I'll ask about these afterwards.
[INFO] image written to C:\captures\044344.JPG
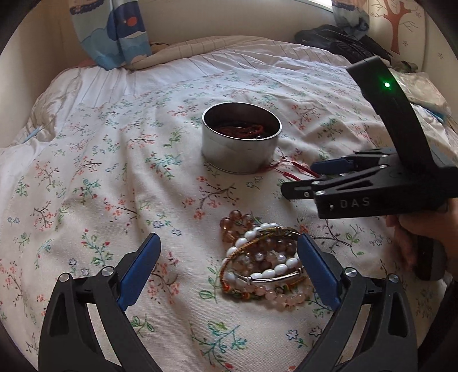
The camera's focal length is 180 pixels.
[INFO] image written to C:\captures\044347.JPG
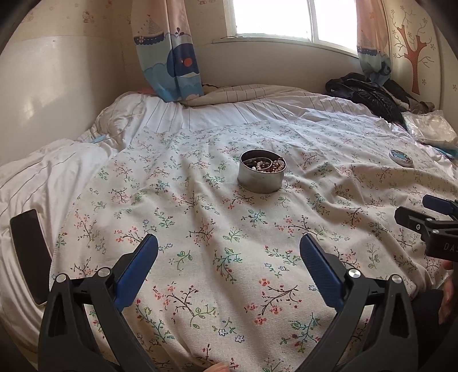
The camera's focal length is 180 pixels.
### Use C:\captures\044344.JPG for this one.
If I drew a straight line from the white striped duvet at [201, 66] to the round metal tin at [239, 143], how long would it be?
~53.8 centimeters.

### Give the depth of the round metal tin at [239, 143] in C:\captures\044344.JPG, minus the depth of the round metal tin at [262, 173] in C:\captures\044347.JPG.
-14.7 centimeters.

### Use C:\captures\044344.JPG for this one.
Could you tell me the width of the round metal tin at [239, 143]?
~8.7 centimeters.

